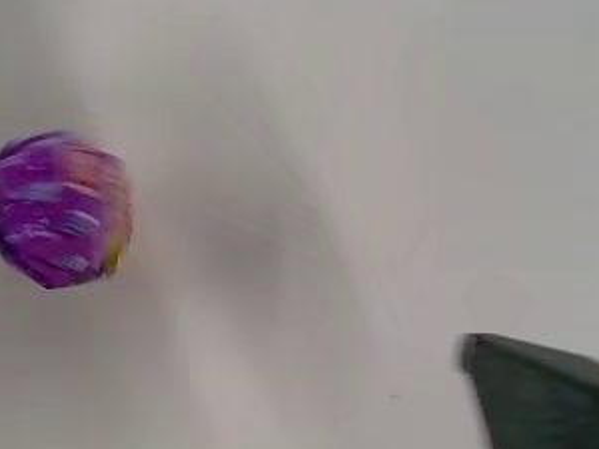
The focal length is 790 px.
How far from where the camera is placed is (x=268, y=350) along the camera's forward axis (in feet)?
0.457

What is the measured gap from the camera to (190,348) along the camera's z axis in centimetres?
13.7

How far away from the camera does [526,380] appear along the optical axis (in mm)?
91

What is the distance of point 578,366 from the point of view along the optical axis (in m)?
0.086

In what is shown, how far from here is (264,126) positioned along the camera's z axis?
15.2 cm

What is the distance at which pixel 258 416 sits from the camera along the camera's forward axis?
0.134m
